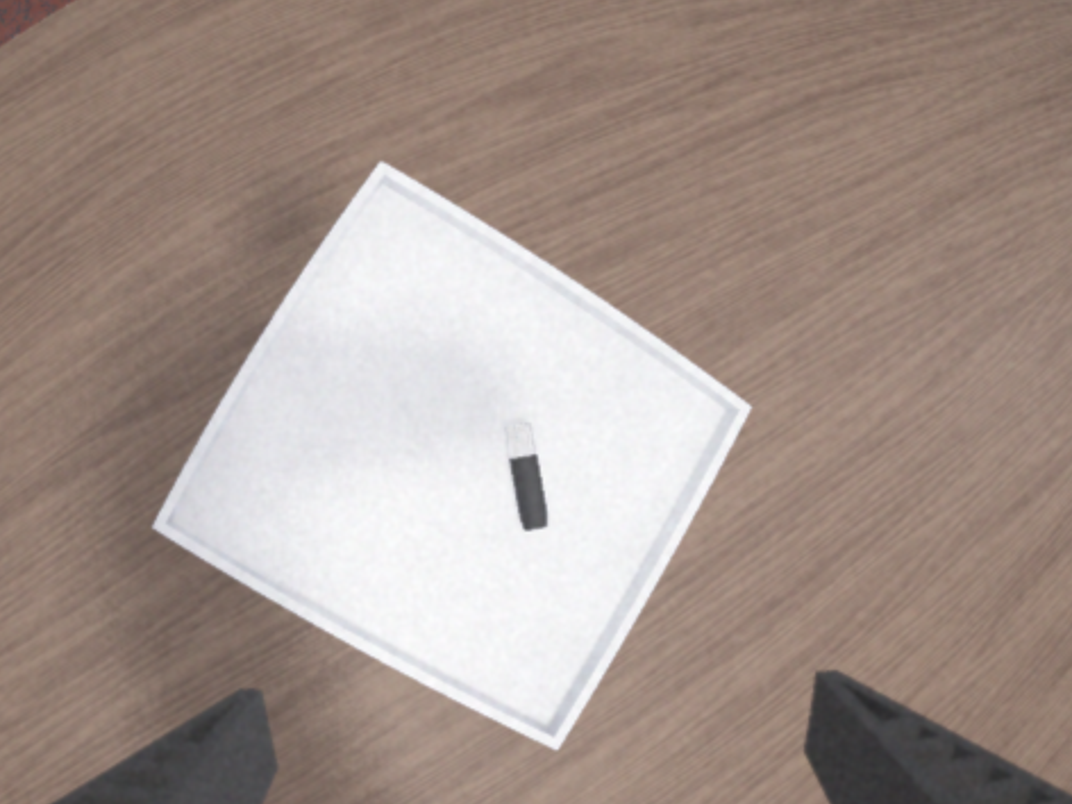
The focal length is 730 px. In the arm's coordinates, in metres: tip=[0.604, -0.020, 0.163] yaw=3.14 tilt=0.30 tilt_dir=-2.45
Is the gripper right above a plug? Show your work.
Plug: pixel (528, 478)
Spot straight below the gripper: (424, 565)
Gap right in the picture ~ 0.048 m
Gap up in the picture ~ 0.038 m
Picture right, in the arm's axes = (cos(yaw), sin(yaw)) = (cos(3.14), sin(3.14)) = (-1.000, 0.002)
Picture up, in the arm's axes = (-sin(yaw), cos(yaw)) = (-0.002, -1.000)
Move = gap right * picture right + gap up * picture up = 0.048 * (-1.000, 0.002) + 0.038 * (-0.002, -1.000) = (-0.048, -0.038) m
Target = tip + move = (0.604, -0.020) + (-0.048, -0.038) = (0.556, -0.058) m
Length of the move = sqrt((-0.048)**2 + (-0.038)**2) = 0.061 m
Lined up (within 0.02 m)? 0.061 >= 0.02, so no
